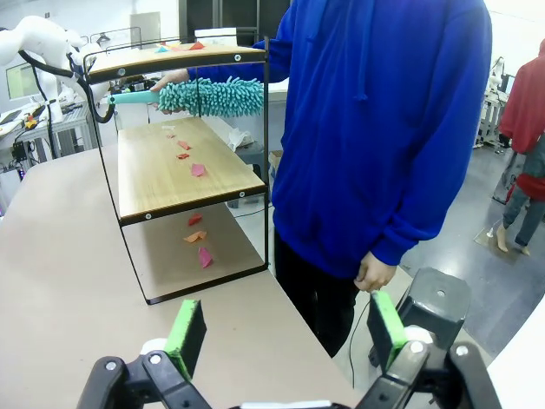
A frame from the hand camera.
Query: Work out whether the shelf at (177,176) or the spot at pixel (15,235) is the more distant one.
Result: the spot at pixel (15,235)
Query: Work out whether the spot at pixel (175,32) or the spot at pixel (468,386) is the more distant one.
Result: the spot at pixel (175,32)
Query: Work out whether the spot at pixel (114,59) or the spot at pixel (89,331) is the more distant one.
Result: the spot at pixel (89,331)
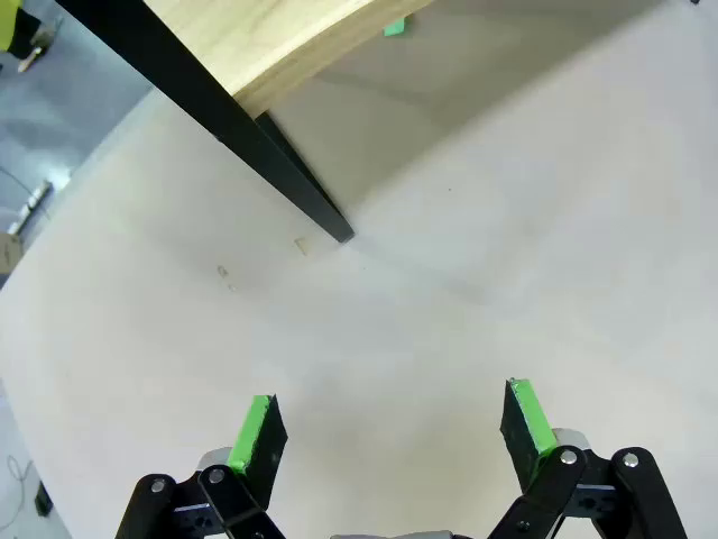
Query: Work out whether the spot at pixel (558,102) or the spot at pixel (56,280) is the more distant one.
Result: the spot at pixel (56,280)
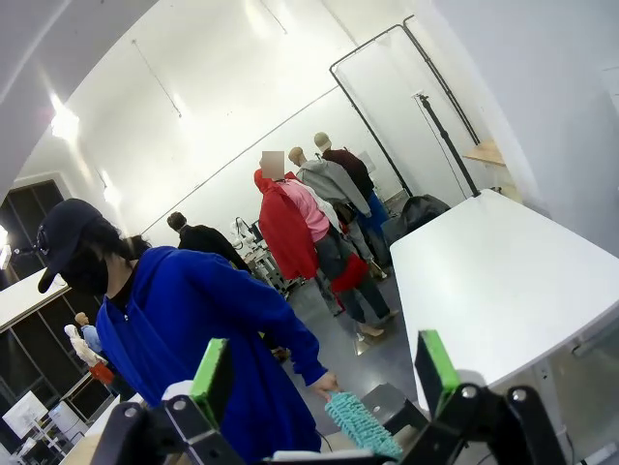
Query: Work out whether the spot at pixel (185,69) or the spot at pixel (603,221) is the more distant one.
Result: the spot at pixel (185,69)
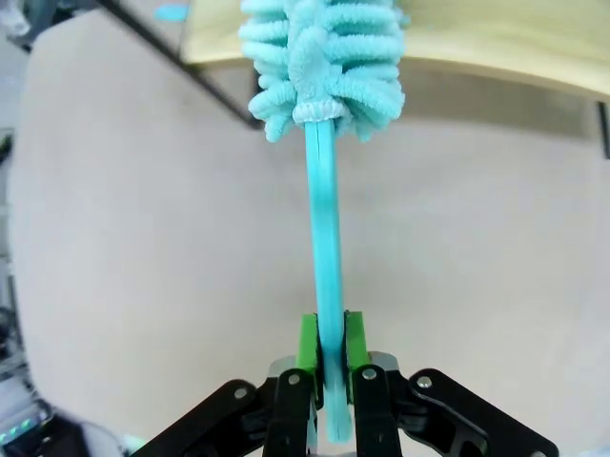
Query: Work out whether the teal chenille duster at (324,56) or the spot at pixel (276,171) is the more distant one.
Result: the spot at pixel (276,171)
